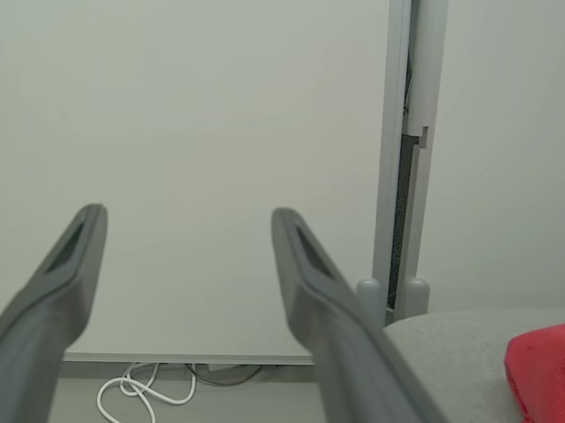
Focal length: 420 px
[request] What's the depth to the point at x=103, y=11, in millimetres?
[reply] 578 millimetres.
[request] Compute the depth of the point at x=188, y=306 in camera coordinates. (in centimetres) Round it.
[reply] 77 centimetres.
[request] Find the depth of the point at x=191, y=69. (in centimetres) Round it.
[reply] 62 centimetres.
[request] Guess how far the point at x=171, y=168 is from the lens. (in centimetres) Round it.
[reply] 67 centimetres.
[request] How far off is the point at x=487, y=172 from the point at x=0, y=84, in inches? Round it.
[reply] 31 inches.
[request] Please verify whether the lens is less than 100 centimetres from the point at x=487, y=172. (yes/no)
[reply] Yes.
